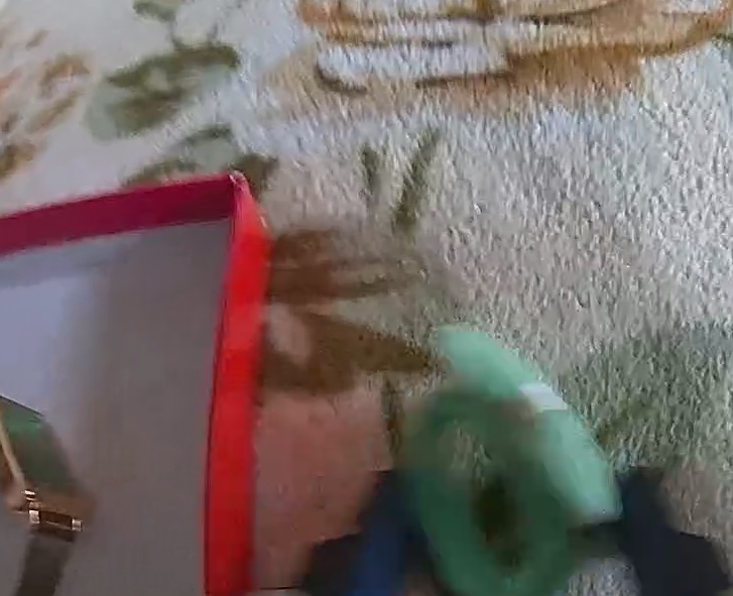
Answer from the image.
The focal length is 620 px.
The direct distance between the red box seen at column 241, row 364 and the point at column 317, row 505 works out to 33 mm.
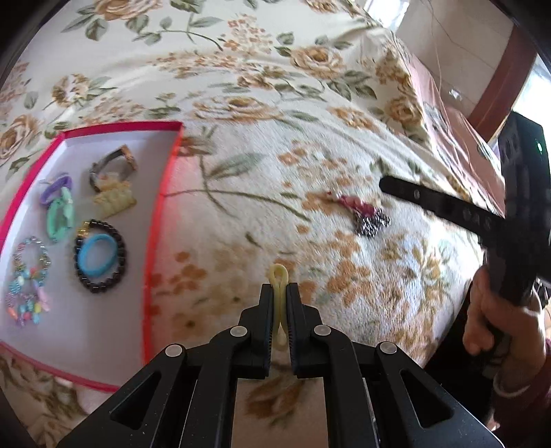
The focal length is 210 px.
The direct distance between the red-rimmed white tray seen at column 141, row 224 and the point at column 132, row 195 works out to 30 mm.
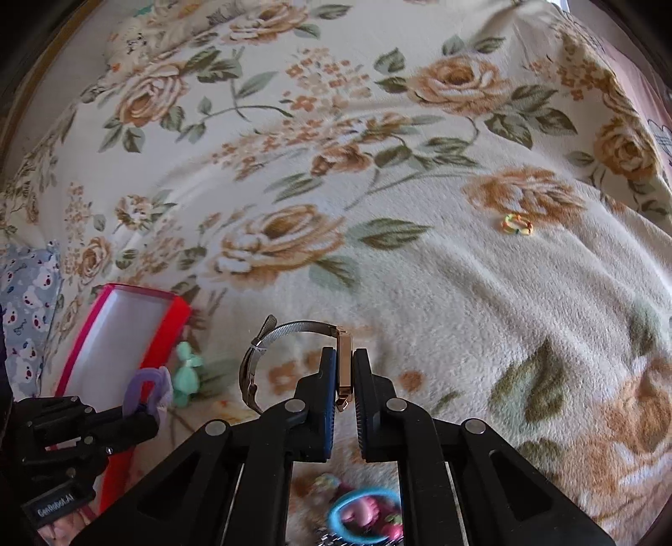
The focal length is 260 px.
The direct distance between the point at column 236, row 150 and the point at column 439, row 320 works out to 429 mm.
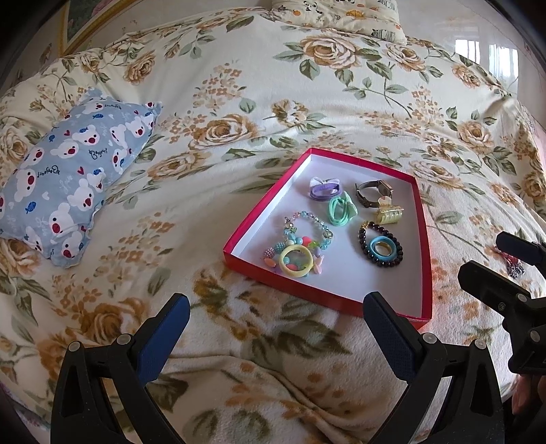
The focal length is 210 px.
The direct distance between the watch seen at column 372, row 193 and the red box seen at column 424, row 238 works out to 127 mm.
